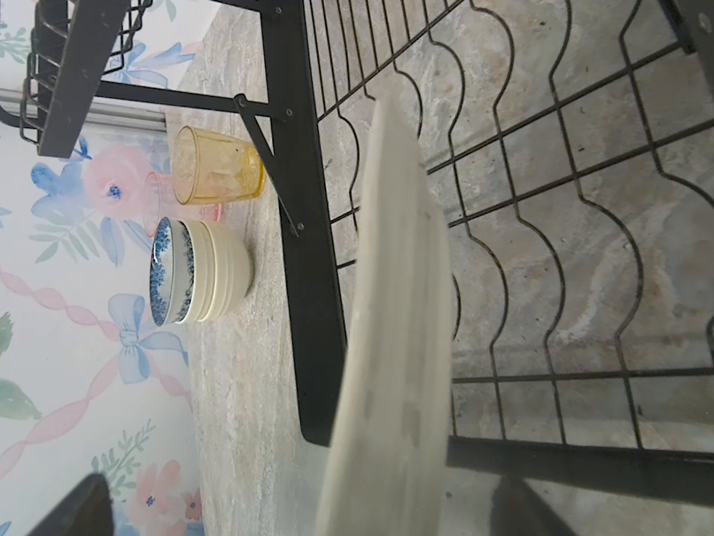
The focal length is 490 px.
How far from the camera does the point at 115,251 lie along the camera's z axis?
82.0 centimetres

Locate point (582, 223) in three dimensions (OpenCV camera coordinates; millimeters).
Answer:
(119, -24, 278)

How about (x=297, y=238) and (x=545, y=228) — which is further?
(x=297, y=238)

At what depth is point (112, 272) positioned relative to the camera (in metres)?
0.807

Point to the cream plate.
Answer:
(395,316)

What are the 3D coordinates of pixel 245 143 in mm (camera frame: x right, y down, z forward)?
(-132, -135, 544)

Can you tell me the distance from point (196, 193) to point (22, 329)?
416mm

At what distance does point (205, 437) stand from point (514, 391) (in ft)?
1.769

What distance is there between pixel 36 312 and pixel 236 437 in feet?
1.238

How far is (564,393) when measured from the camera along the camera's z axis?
0.293 meters

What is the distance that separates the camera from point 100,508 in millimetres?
86

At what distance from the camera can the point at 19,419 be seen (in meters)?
0.668

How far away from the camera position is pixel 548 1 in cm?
28.2

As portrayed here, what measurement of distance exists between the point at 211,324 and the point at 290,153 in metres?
0.372

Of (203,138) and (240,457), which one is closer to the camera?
(203,138)

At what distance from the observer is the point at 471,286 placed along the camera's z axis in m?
0.338

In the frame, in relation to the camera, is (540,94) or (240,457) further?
(240,457)

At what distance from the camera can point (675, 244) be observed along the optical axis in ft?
0.811
